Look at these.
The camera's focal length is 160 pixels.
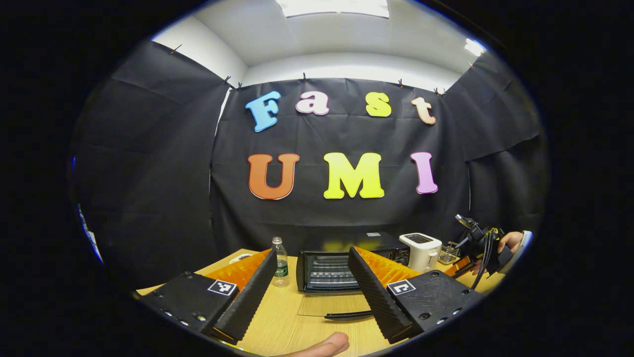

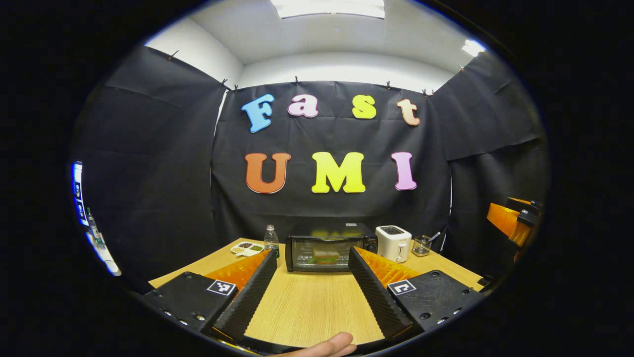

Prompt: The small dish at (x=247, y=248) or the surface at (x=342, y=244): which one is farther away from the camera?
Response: small dish at (x=247, y=248)

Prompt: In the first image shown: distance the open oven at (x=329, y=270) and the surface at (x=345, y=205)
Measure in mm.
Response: 427

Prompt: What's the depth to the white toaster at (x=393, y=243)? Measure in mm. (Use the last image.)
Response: 525

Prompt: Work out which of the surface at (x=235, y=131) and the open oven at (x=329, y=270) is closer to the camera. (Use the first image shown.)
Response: open oven at (x=329, y=270)

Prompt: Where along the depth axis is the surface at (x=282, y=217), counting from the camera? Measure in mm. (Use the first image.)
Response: 829

